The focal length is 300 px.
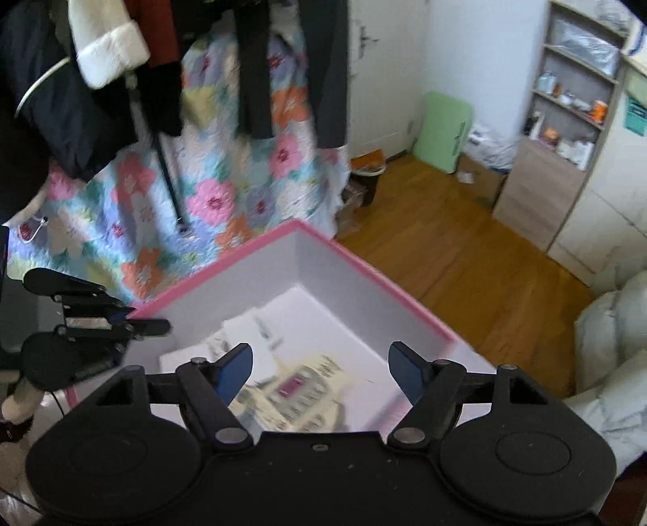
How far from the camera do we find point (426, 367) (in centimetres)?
9.4

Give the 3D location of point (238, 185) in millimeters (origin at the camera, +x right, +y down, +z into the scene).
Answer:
(-250, -299, 887)

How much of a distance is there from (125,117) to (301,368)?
51.5 centimetres

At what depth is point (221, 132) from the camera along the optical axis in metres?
0.724

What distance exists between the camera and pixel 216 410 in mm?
67

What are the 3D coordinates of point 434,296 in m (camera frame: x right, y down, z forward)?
(0.534, 0.069, 1.321)

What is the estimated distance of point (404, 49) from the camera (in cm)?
150.0

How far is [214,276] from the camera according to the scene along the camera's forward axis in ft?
0.945

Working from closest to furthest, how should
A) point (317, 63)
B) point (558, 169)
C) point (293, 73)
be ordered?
point (317, 63)
point (293, 73)
point (558, 169)

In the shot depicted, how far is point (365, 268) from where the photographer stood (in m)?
0.279

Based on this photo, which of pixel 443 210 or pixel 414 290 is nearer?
pixel 414 290

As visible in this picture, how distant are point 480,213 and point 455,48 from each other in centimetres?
123.2

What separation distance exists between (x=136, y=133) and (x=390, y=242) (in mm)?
1329

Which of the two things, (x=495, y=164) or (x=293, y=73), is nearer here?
(x=293, y=73)

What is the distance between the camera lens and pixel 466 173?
189.2 centimetres

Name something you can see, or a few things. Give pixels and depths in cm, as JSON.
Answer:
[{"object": "wooden floor", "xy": [465, 259], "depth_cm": 149.2}]

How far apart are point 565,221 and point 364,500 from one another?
6.679 ft

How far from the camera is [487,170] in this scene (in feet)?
5.649
